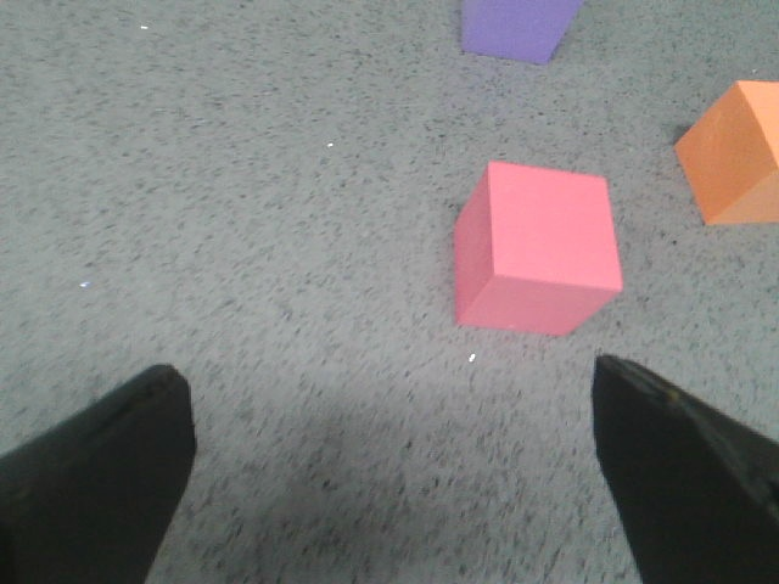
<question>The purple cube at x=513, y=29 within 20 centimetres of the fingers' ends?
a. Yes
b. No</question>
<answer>b.</answer>
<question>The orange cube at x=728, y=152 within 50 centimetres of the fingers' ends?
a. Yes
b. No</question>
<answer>a.</answer>
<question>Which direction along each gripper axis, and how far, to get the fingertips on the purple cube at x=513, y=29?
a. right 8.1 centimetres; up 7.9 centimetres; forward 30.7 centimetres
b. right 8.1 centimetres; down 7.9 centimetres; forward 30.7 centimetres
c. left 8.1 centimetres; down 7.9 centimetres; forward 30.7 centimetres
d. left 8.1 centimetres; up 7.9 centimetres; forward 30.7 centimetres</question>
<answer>a.</answer>
